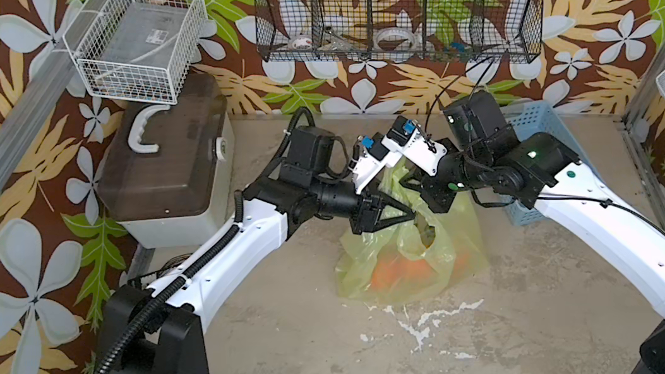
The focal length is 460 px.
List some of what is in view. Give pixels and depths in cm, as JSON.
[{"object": "black wire basket", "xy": [372, 11], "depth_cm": 98.8}]
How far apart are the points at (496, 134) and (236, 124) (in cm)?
86.7
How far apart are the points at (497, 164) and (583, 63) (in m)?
0.722
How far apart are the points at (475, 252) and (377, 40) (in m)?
0.483
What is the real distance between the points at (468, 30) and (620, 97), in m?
0.497
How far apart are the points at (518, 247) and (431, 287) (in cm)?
27.1
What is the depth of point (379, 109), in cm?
125.3
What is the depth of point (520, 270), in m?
0.962
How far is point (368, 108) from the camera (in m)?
1.257
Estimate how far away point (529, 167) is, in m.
0.528
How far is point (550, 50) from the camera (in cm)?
110.7
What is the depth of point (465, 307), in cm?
90.8
